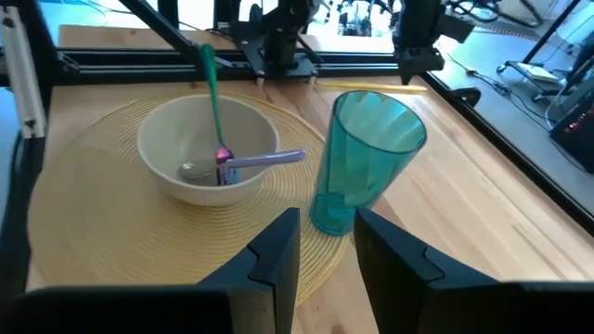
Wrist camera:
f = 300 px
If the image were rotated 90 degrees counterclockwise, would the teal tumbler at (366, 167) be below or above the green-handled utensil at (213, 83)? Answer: above
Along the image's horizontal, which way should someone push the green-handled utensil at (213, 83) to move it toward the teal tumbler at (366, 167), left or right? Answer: right
